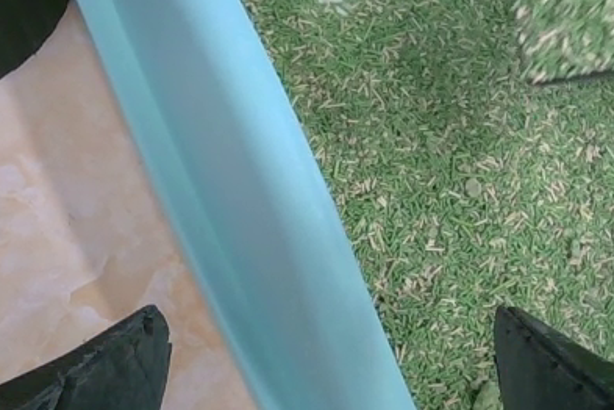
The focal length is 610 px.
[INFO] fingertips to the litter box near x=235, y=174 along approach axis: 6.0 cm
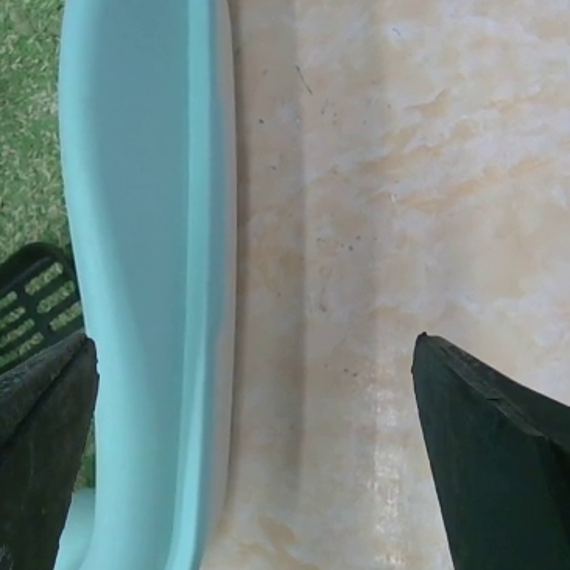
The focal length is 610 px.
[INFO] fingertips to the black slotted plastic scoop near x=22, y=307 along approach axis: 17.2 cm
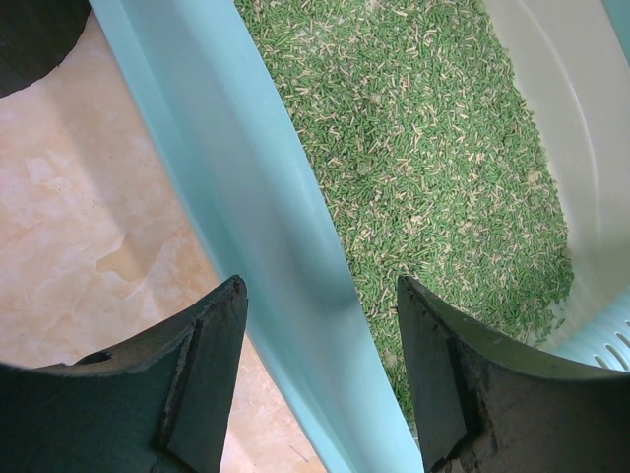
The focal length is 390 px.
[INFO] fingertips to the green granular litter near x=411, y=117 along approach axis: 17.9 cm
